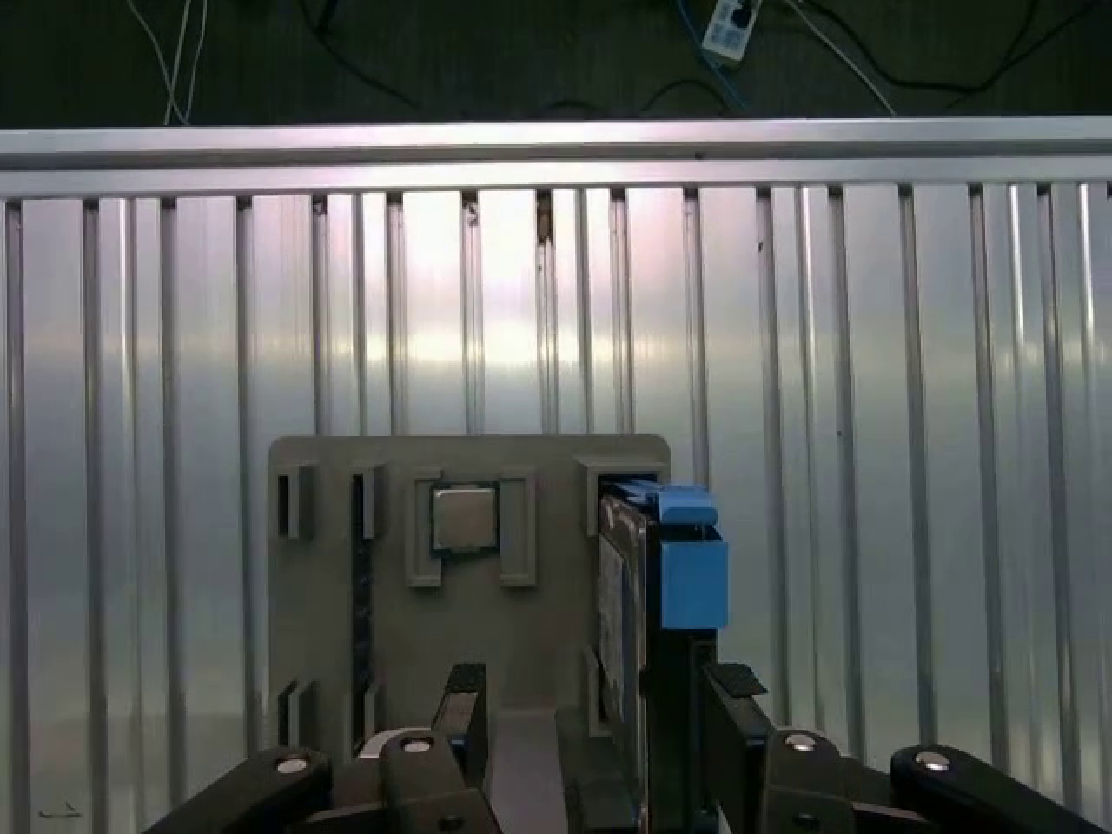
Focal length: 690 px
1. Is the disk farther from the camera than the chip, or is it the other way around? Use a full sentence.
Comparing how far the disk and the chip are from the camera, the farther is the chip.
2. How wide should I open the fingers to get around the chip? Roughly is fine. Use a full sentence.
Edge to edge, the chip spans 0.03 m.
